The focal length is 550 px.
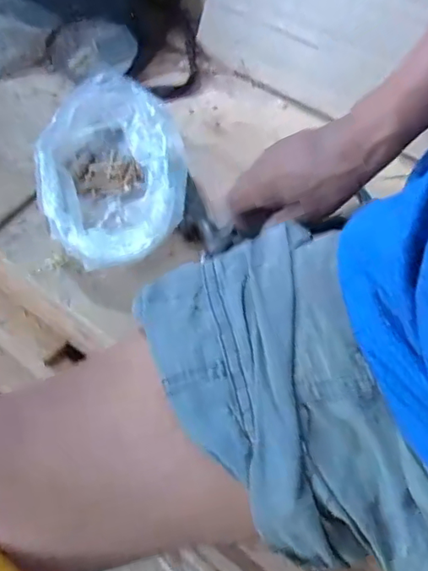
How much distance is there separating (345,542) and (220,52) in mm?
535

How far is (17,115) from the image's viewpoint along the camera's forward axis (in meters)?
0.586

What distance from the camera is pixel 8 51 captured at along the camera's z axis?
0.602 metres

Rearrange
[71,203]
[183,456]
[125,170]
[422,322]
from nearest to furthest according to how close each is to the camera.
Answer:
[422,322] → [183,456] → [71,203] → [125,170]

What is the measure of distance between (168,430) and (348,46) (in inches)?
18.03

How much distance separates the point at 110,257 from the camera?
0.440m

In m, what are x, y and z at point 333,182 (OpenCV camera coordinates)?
(0.085, -0.074, 0.395)

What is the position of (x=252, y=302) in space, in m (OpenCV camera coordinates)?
(0.023, 0.010, 0.331)

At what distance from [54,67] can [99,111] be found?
15.6cm

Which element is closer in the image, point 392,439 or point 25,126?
point 392,439

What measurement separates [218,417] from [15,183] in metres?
0.334

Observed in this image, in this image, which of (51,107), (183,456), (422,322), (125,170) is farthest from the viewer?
(51,107)

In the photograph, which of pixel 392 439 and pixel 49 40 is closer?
pixel 392 439

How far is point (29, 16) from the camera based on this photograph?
0.615 m

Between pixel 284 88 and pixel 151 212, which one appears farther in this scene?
pixel 284 88

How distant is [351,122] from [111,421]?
264 millimetres

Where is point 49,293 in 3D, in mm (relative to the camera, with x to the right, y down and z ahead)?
(-137, 6, 453)

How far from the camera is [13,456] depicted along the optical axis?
1.021 ft

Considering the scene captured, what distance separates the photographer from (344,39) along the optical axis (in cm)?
57.9

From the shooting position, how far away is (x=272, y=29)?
0.601 metres

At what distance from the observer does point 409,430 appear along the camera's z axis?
0.290 meters

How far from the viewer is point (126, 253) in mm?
444

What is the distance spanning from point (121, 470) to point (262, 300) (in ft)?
0.421
